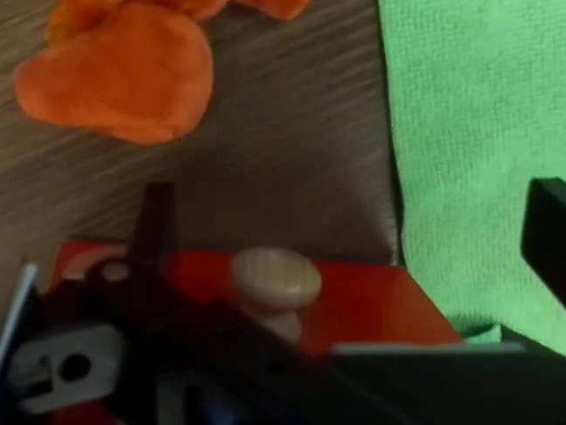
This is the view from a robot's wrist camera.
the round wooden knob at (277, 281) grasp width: 2.6 cm
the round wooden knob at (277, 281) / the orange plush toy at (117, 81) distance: 7.1 cm
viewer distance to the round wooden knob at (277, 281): 18.0 cm
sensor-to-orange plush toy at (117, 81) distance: 15.8 cm
